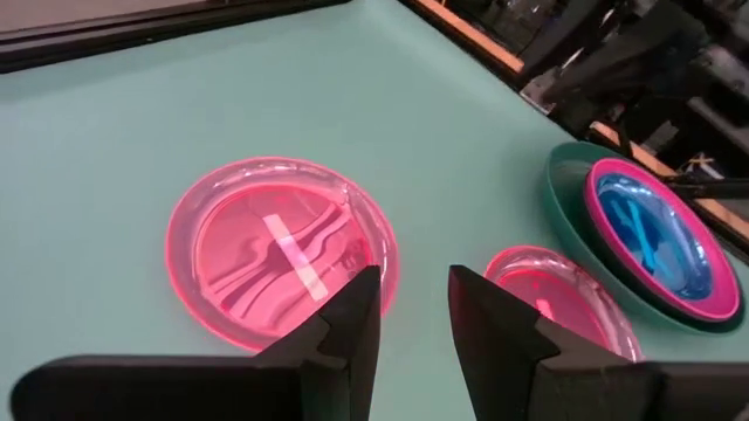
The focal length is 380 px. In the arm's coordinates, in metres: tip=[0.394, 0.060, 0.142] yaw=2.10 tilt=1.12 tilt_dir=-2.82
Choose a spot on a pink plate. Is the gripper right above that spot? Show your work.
Pink plate: at (281, 252)
Going straight down, the gripper lands at: (297, 407)
Offset right in the picture ≈ -0.026 m
Offset up in the picture ≈ 0.095 m
Picture right, in the arm's axes = (cos(yaw), sin(yaw)) = (cos(2.10), sin(2.10)) = (-0.505, 0.863)
Picture up, in the arm's axes = (-sin(yaw), cos(yaw)) = (-0.863, -0.505)
Move = offset right × picture right + offset up × picture up = -0.026 × (-0.505, 0.863) + 0.095 × (-0.863, -0.505) = (-0.069, -0.070) m
New position = tip + move = (0.394, 0.060) + (-0.069, -0.070) = (0.325, -0.010) m
Distance to move = √((-0.069)² + (-0.070)²) = 0.098 m
Lined up (within 0.02 m)? 0.098 ≥ 0.02, so no
